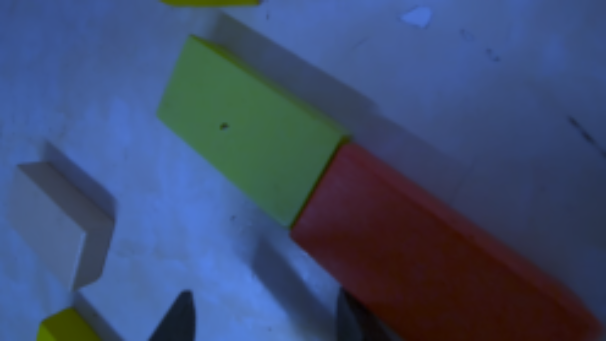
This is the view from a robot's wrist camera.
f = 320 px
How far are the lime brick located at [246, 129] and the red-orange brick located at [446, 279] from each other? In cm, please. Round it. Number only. 6
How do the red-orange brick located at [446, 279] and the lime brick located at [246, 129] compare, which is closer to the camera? red-orange brick
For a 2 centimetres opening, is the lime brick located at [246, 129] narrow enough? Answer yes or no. No.
